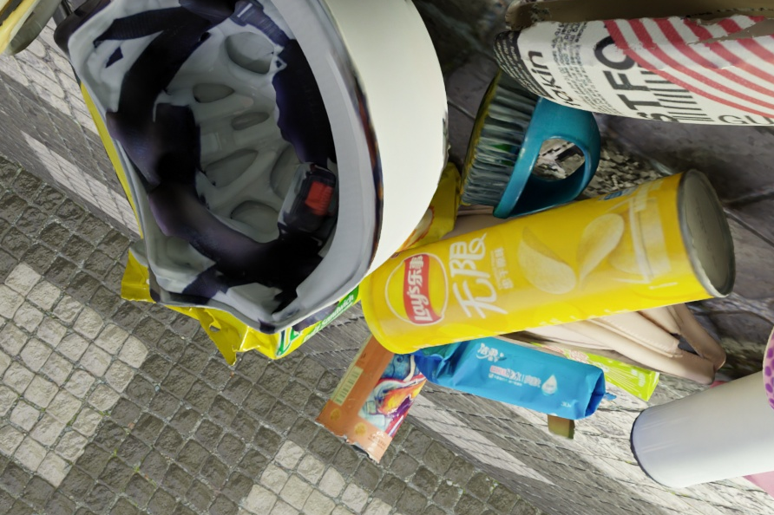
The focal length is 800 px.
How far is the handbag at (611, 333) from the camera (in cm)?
62.5
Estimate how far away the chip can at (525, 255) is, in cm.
48.1
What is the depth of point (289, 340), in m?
0.576
